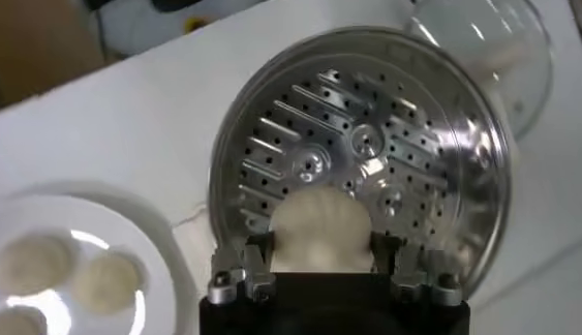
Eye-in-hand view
Point column 172, row 88 appears at a camera distance of 0.475m.
As the crow flies, point column 278, row 28 to point column 315, row 0 is 0.071m.
The photo places point column 457, row 71 at a depth of 0.308m.
The camera sees point column 315, row 0 at a depth of 0.496m.
In camera coordinates, point column 278, row 28 has a depth of 0.491m.
From the camera's viewpoint, the farther of point column 334, row 321 and point column 89, row 87 is point column 89, row 87.
The camera is separated from point column 164, row 230 by 0.484m.
